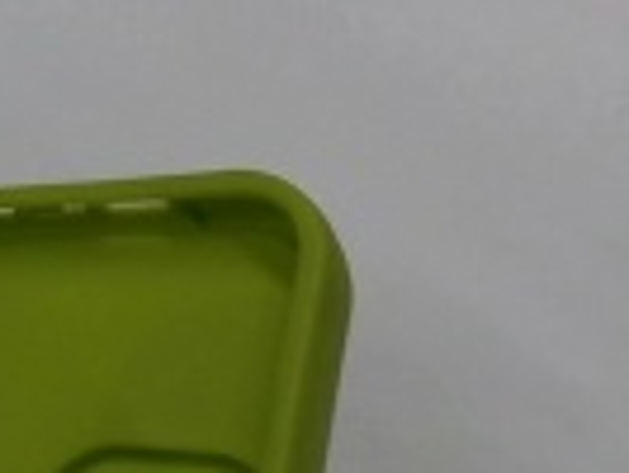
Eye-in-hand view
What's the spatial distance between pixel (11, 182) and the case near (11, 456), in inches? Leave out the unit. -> 9.1
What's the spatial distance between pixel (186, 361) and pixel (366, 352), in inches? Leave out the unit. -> 6.5
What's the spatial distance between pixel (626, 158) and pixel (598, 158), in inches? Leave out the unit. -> 0.4
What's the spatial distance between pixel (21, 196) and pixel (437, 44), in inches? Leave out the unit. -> 10.8
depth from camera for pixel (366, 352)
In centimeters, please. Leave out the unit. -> 29.4
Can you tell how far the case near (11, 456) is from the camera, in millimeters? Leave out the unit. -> 136
